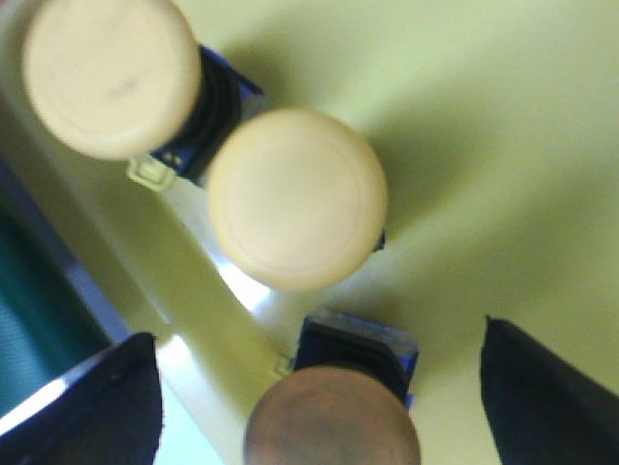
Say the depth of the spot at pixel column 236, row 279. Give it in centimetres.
19.4 cm

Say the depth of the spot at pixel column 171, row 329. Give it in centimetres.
16.8 cm

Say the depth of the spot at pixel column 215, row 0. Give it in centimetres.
19.3 cm

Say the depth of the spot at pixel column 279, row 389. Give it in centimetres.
11.7 cm

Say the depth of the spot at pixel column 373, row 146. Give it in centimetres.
18.8 cm

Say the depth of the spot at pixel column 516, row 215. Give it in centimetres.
18.3 cm

